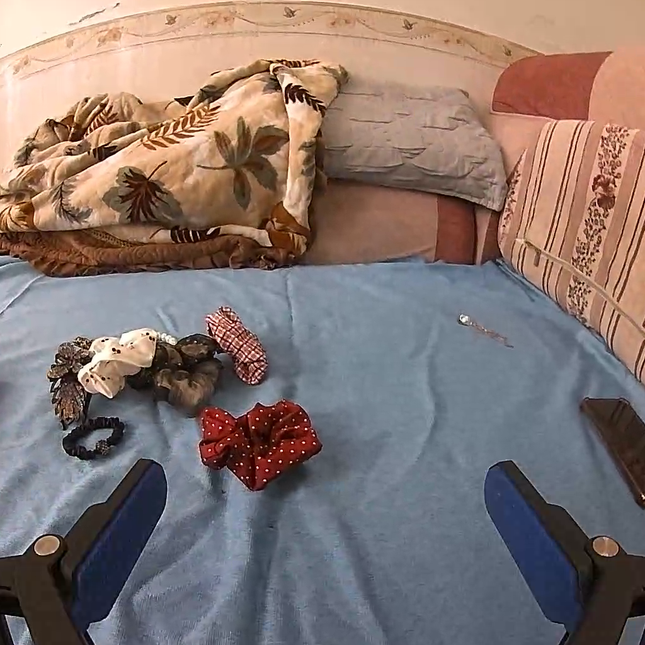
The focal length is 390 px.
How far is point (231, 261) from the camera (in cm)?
65.2
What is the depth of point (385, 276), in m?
0.65
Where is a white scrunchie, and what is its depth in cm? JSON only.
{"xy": [121, 357], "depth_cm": 29.4}
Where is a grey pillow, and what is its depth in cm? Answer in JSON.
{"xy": [397, 135], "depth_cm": 62.1}
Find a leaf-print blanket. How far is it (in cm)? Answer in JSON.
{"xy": [223, 167], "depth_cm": 56.5}
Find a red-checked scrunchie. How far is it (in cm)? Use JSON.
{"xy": [264, 443], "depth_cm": 28.8}
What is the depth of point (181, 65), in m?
0.70
